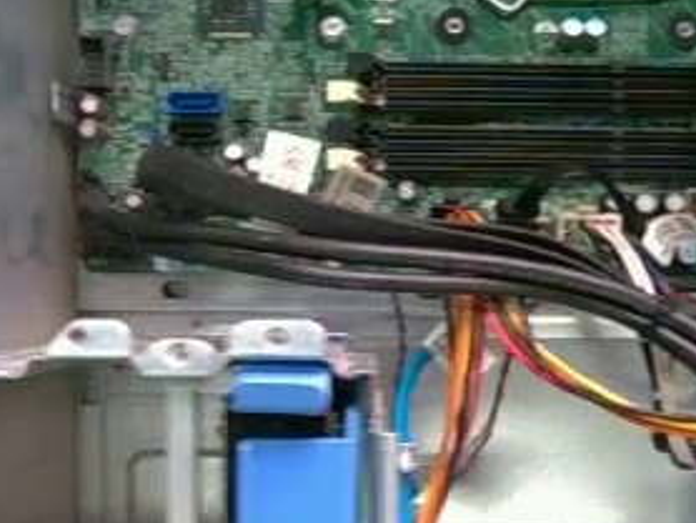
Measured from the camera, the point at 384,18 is 0.322 m away.
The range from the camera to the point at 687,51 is 0.320 m.
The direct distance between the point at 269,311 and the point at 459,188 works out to 0.074 m.
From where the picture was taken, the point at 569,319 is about 0.334 m away.
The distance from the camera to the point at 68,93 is 0.317 m.
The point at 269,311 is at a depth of 0.328 m.
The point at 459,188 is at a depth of 0.318 m.
